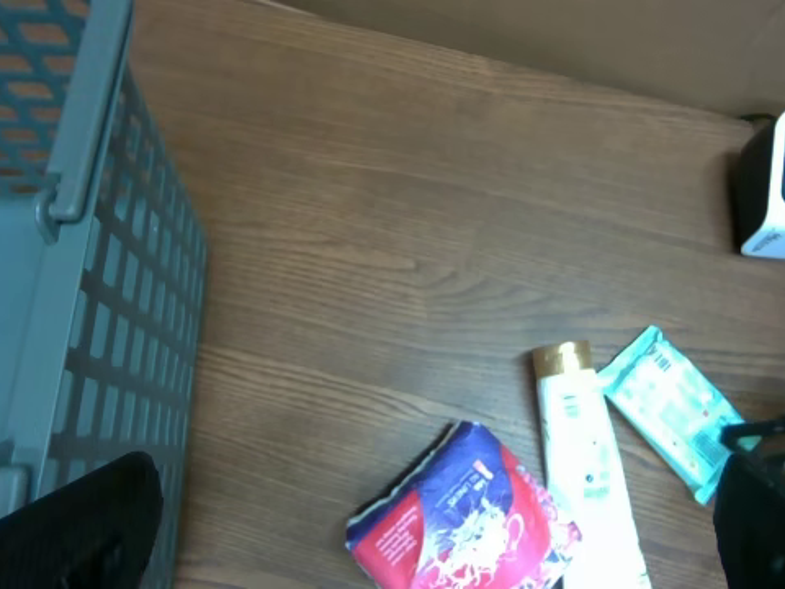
gripper advance to level with the grey basket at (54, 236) (cm): 12
gripper advance to level with the blue-green packet (cm): 29
sideways move to the blue-green packet (cm; positive means right): 21
planar end effector move to the grey basket (cm; count right and down as positive): (-15, 0)
